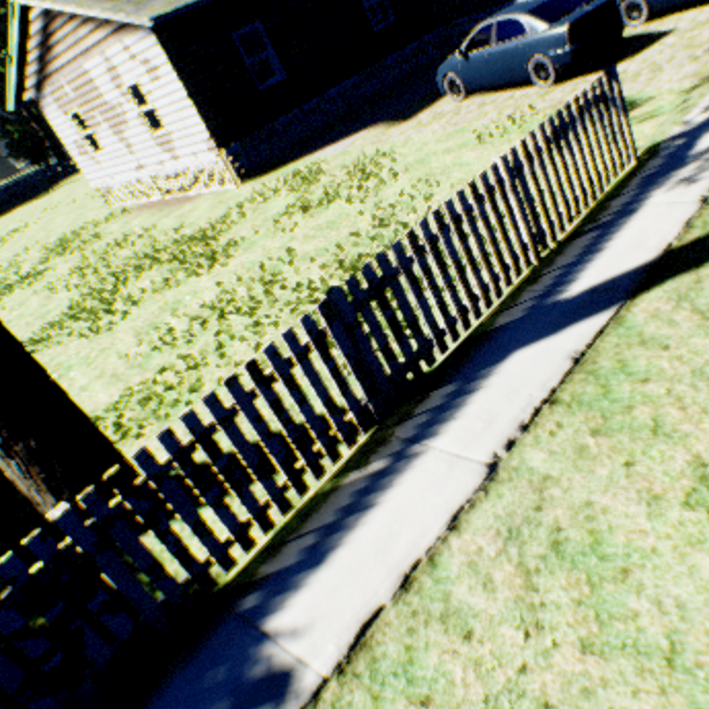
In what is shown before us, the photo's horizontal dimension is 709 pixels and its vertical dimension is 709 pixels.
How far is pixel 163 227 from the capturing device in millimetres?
18608

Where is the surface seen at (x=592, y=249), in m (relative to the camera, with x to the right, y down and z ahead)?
(2.53, -1.11, 6.64)

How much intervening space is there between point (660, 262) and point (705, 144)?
280cm

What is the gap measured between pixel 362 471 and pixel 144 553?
1.66 meters

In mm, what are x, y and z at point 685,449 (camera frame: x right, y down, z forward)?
(2104, 596, 3963)

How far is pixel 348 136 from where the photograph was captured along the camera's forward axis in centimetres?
1853

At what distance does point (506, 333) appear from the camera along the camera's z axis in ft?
19.9

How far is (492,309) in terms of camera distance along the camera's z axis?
265 inches

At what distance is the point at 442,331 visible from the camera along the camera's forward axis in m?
6.31

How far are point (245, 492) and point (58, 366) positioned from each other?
7.81 meters

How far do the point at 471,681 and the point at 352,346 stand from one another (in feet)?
9.45

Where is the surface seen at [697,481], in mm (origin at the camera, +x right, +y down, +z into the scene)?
(2053, 757, 3726)

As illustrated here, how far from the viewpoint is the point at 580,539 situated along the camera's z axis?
3.80 m

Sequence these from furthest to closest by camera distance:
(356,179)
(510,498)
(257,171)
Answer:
1. (257,171)
2. (356,179)
3. (510,498)

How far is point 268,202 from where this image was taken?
1569 cm

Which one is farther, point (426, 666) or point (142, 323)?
point (142, 323)

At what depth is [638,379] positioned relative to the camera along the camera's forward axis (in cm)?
469

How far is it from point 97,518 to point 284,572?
1.29 meters

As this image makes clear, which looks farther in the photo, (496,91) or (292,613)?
(496,91)

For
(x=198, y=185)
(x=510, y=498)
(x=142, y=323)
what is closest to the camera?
(x=510, y=498)

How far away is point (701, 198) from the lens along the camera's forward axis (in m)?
6.51

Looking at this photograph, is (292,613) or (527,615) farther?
(292,613)

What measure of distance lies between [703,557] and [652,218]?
4350mm
